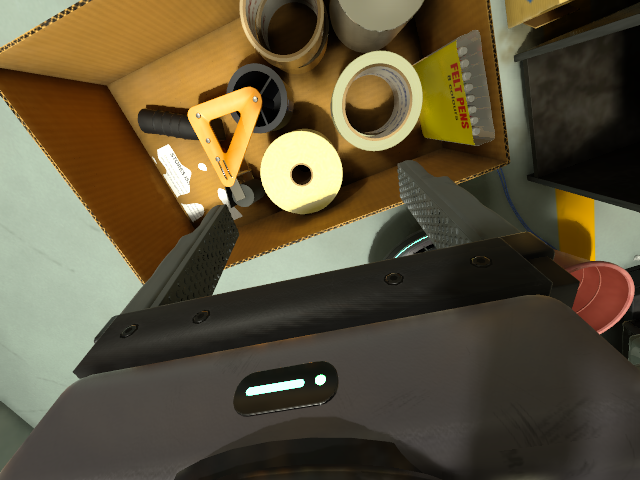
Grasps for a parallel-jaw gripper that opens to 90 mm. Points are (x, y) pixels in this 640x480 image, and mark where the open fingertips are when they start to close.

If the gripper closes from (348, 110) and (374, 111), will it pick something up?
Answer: No

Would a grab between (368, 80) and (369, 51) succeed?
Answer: Yes

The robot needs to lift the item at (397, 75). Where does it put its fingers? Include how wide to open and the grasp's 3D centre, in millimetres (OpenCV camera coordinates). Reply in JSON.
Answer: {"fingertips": [[330, 70], [357, 101]], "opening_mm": 47, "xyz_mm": [30, -191, 349]}

